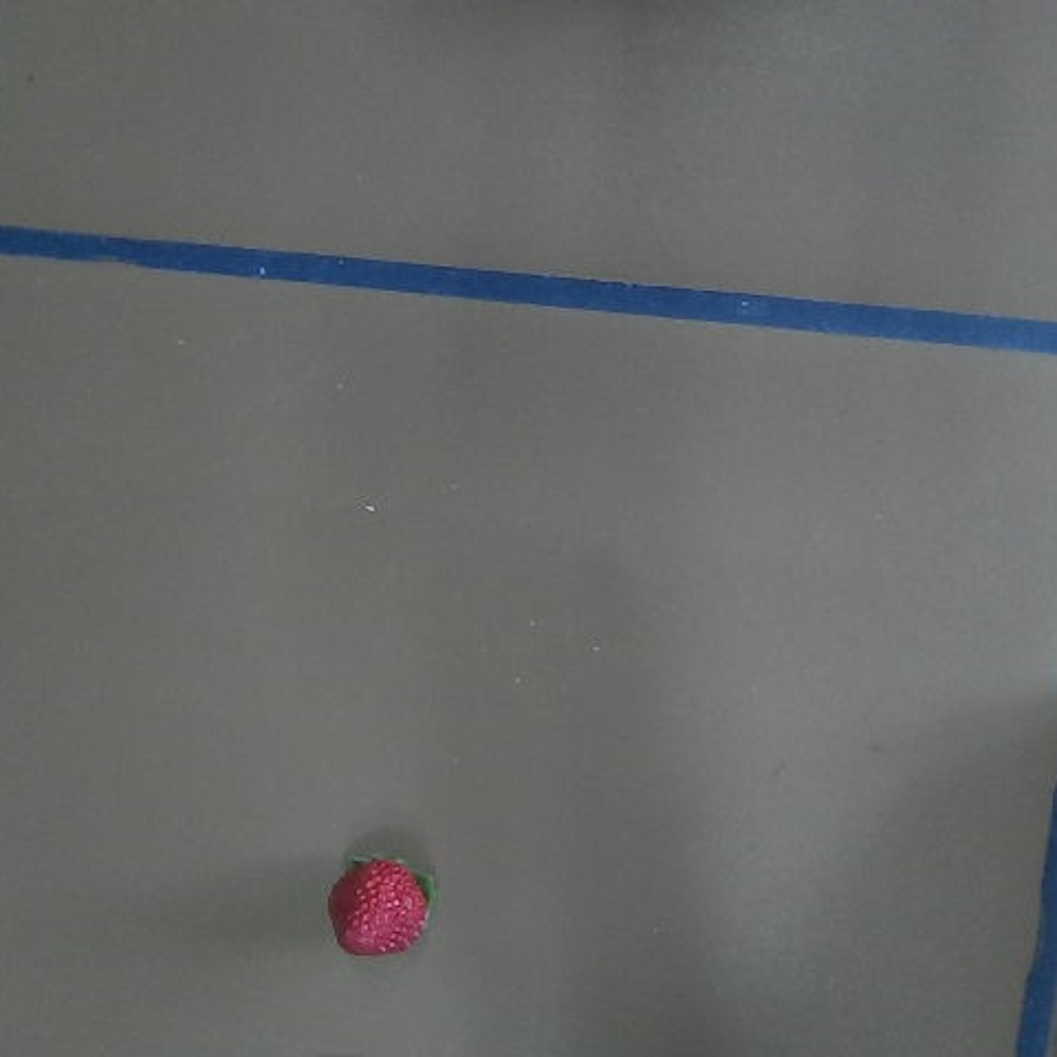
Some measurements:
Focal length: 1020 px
Do you know how wide the strawberry near [379, 901] is? Answer: Around 3.2 cm.
distance camera the strawberry near [379, 901] Answer: Around 33.1 cm.
